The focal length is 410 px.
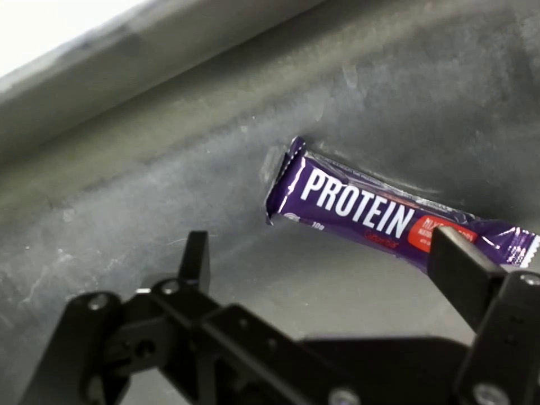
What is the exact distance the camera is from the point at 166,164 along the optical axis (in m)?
0.23

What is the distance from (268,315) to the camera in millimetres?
260

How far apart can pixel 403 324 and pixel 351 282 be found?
4.3cm

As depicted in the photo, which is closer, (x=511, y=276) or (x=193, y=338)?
(x=193, y=338)

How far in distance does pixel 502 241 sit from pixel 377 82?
0.11 m

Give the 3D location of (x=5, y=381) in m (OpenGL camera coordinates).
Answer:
(-0.177, -0.120, -0.265)

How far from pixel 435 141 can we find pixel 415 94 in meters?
0.03

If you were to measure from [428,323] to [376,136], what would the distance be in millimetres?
121

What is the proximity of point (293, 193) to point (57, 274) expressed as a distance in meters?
0.16

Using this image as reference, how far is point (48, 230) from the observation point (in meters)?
0.24

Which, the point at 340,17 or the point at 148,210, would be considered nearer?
the point at 340,17

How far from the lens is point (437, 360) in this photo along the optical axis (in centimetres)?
9.3

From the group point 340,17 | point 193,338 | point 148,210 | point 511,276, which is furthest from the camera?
point 148,210

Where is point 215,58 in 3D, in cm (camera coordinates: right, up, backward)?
(-2.9, 7.5, -21.3)

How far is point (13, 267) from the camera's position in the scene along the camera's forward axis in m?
0.25

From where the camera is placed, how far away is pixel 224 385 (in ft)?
0.34

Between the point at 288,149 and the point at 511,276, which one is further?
the point at 288,149

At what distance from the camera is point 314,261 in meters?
0.25

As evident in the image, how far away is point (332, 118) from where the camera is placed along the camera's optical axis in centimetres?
22.5

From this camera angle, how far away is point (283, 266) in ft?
0.82

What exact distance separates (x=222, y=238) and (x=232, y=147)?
0.06 m

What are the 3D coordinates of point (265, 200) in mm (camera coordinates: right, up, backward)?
(-3, 1, -238)

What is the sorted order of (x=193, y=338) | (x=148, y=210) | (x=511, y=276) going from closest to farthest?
(x=193, y=338)
(x=511, y=276)
(x=148, y=210)
